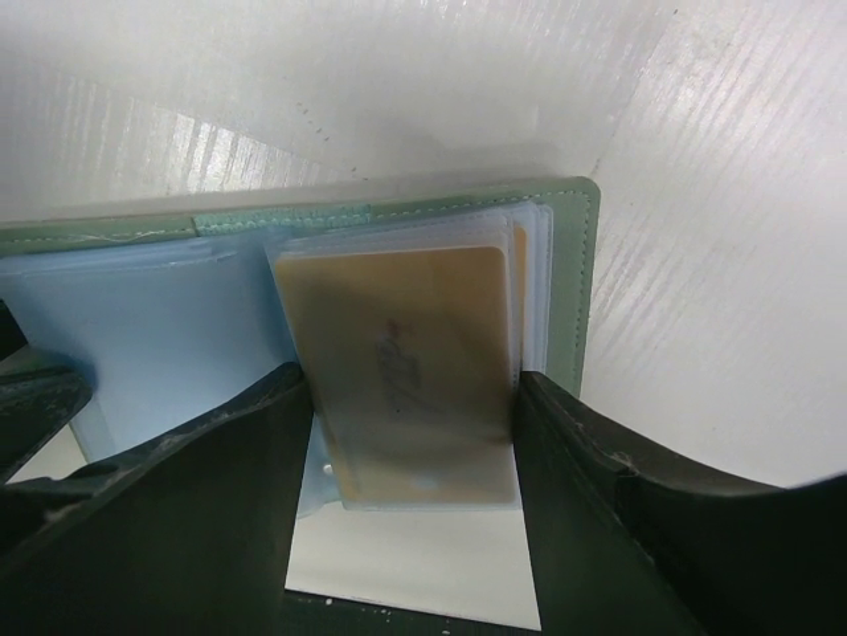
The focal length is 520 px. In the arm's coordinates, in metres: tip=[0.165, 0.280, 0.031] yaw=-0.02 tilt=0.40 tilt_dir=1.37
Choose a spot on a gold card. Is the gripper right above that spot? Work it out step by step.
Gold card: pixel (401, 331)
Going straight down, the gripper lands at: (411, 379)
Error right in the image ≈ -0.003 m
Error up in the image ≈ 0.025 m
Image right, in the arm's axes = (cos(yaw), sin(yaw)) = (cos(-0.02), sin(-0.02)) = (1.000, -0.020)
Image up, in the arm's axes = (-sin(yaw), cos(yaw)) = (0.020, 1.000)
Move = error right · image right + error up · image up = -0.003 · (1.000, -0.020) + 0.025 · (0.020, 1.000) = (-0.003, 0.025) m
Target = tip + move = (0.165, 0.280) + (-0.003, 0.025) = (0.162, 0.305) m
Distance to move = √((-0.003)² + 0.025²) = 0.025 m
Lined up (within 0.02 m)? 0.025 ≥ 0.02, so no
